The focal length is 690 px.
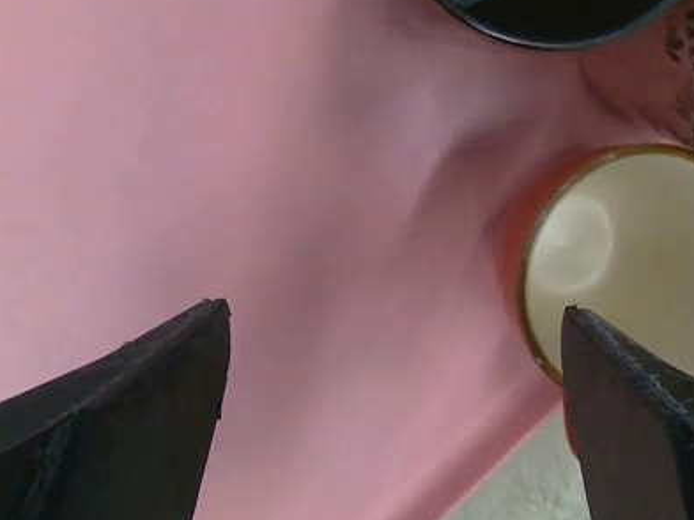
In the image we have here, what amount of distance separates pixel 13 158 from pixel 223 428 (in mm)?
96

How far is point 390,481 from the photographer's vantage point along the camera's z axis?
22.3 cm

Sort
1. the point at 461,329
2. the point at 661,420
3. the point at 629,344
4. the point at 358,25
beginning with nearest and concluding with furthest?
the point at 661,420 → the point at 629,344 → the point at 358,25 → the point at 461,329

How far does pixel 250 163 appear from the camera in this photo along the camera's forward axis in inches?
7.79

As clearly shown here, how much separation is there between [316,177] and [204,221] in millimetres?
34

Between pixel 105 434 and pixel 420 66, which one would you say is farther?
pixel 420 66

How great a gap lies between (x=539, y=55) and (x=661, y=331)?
0.087 meters

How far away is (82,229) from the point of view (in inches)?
7.82

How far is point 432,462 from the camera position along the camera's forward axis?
0.729 ft

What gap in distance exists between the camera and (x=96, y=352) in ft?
0.678

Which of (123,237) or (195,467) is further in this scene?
(123,237)

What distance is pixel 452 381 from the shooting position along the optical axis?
0.712ft

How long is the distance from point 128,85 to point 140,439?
4.53 inches

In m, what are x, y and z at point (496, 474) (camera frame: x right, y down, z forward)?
(0.049, 0.070, 0.228)

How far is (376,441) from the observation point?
219 millimetres

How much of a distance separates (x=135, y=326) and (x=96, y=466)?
0.116 m

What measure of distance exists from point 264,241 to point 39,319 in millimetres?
65

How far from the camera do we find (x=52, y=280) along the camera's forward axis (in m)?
0.201

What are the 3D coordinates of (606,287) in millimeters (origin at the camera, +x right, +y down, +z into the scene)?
(80, 9, 206)

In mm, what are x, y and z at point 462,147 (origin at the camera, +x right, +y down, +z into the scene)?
(34, -33, 201)

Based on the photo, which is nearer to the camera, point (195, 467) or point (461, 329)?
point (195, 467)

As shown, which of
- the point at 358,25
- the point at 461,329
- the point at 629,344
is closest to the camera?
the point at 629,344

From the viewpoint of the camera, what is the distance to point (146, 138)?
0.637 ft
